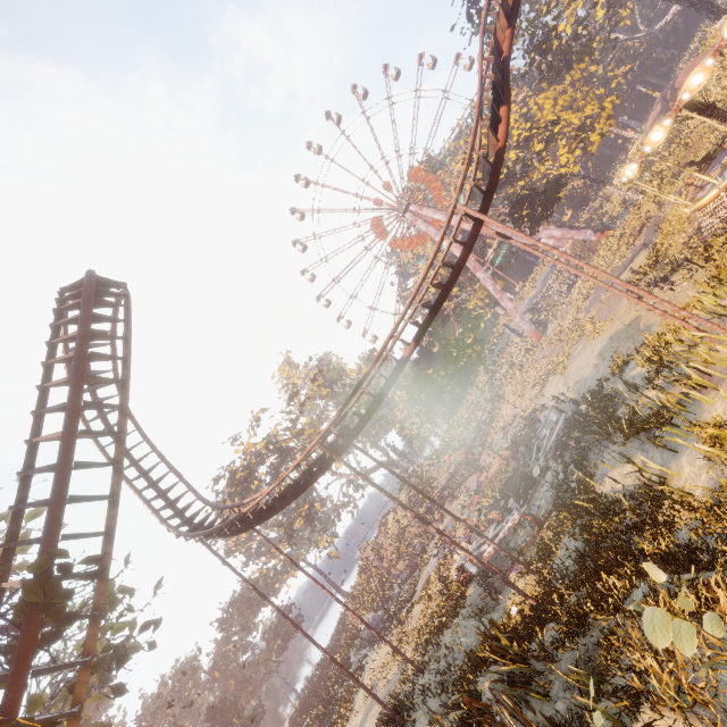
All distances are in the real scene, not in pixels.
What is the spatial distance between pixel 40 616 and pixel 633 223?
1853 inches

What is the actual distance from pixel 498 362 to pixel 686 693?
71.0 m

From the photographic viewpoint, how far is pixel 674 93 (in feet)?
54.0

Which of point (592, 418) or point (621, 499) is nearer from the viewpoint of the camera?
point (621, 499)

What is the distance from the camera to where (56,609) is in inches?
331

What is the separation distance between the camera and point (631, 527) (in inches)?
430

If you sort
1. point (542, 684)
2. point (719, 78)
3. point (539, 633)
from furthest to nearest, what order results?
point (719, 78) → point (539, 633) → point (542, 684)

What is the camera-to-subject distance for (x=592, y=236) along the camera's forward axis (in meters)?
45.7

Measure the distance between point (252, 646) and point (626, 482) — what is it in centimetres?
7498

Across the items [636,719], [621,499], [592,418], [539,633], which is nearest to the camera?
[636,719]

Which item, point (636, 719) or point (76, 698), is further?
point (76, 698)

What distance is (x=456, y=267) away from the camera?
13938mm

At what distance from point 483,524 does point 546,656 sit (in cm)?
1183

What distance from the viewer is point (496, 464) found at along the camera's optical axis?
1018 inches

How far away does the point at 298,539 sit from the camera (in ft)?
204

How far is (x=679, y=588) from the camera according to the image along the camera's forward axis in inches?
267

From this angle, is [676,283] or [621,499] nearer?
[621,499]

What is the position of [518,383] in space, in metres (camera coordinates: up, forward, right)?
(-2.31, 42.19, 18.00)

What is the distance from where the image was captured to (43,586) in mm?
8008

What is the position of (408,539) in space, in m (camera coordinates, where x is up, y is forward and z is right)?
(-22.01, 45.59, 5.63)

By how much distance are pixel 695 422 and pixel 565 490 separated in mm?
7585

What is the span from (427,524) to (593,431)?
970cm

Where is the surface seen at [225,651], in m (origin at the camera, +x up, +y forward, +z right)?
(-45.90, 57.94, -22.00)
